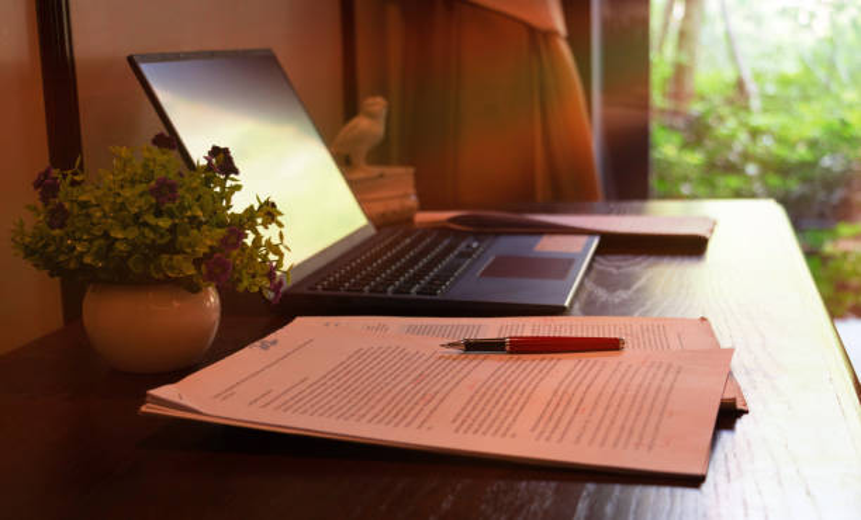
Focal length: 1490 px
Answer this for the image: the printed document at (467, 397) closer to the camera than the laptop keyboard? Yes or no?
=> Yes.
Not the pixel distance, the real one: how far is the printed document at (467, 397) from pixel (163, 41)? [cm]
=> Approximately 58.0 cm.
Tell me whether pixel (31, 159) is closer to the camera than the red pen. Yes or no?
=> No.
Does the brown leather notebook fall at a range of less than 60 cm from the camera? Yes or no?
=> No.
